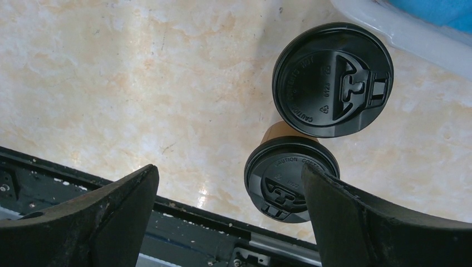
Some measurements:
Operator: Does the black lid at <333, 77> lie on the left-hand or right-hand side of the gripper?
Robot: right
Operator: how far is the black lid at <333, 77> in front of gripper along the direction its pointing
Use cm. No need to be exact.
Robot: 7 cm
